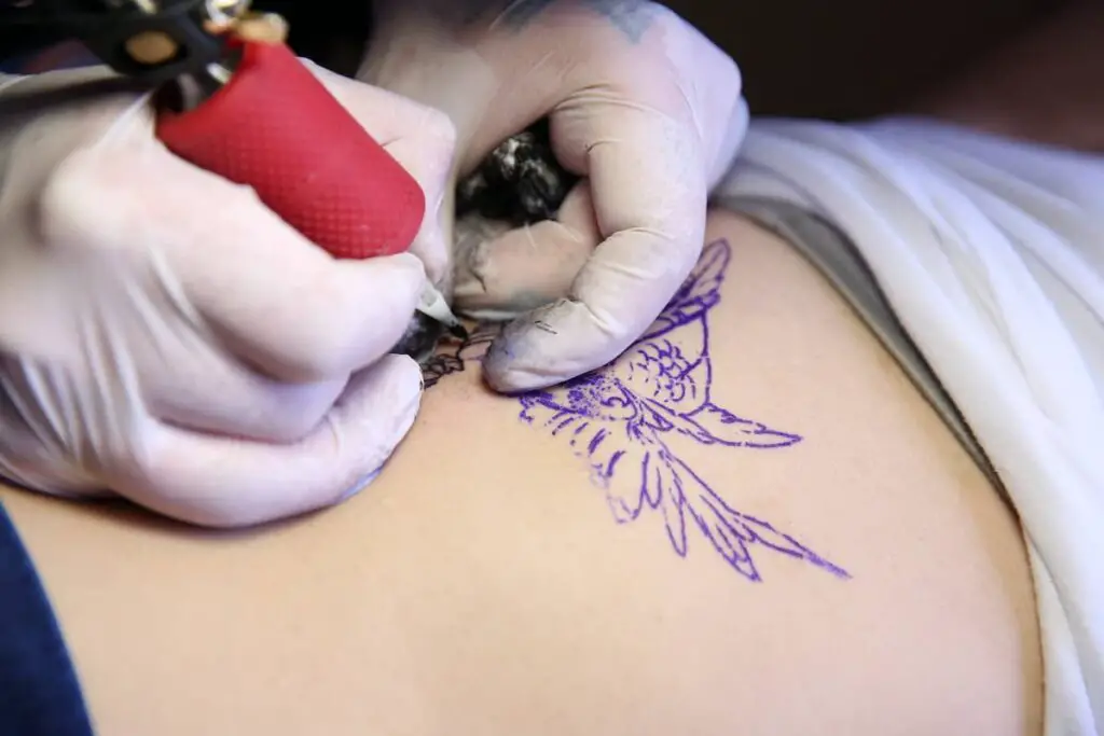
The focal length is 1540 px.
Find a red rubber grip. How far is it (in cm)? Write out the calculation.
Location: (301, 156)
Endpoints: (212, 95), (415, 234)
Apparent size = √((415 − 212)² + (234 − 95)²) = 246 px
Physical size ≈ 5.0 cm
Depth = focal length × physical size ÷ apparent size = 1540 × 5.0 ÷ 246 = 31.3 cm
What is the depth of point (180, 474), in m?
0.319
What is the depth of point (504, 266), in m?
0.397
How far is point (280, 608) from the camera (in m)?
0.326
